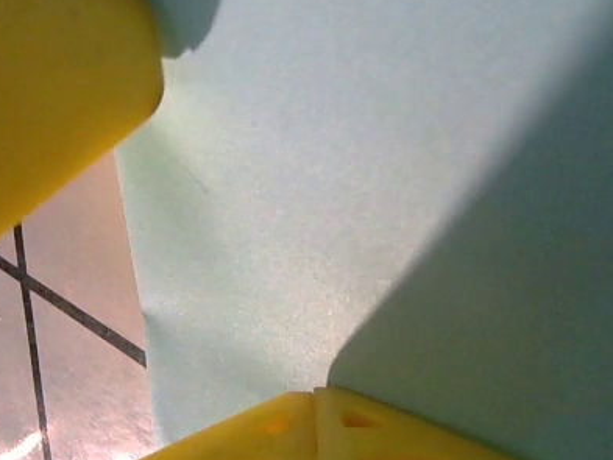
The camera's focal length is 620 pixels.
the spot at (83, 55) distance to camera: 6.8 cm.
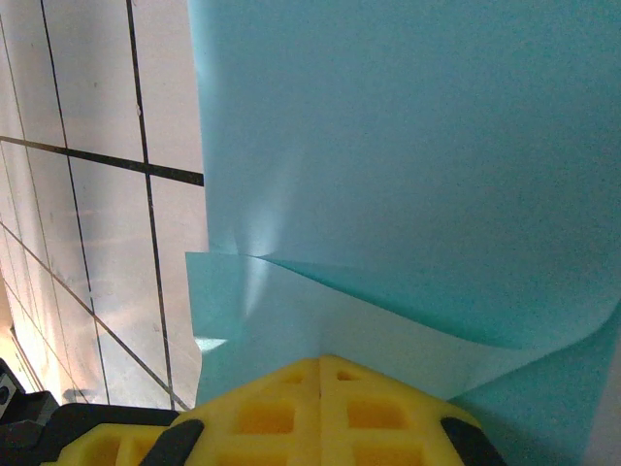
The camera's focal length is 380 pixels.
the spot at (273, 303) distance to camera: 10.5 cm.
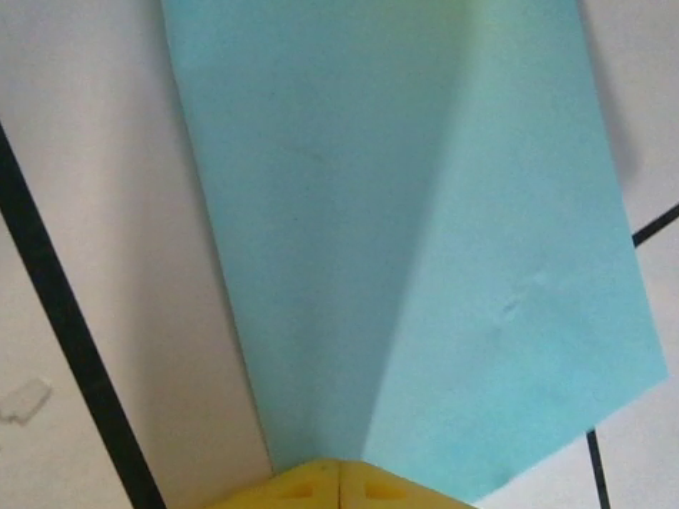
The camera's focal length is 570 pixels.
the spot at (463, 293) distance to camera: 11.3 cm.
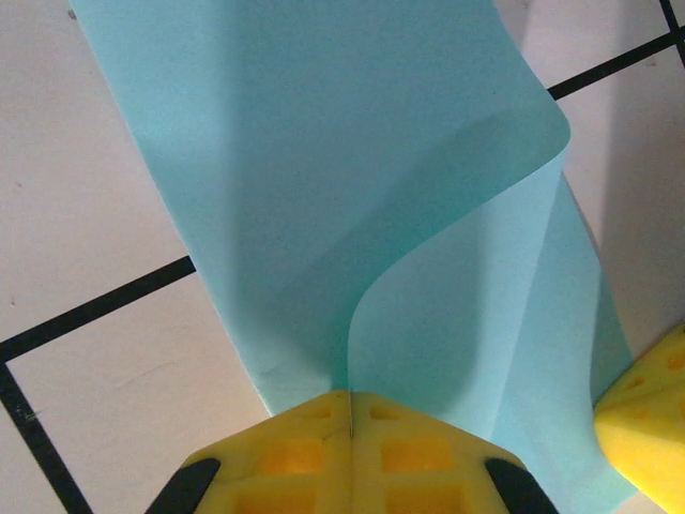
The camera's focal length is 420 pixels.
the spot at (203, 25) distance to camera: 9.4 cm.
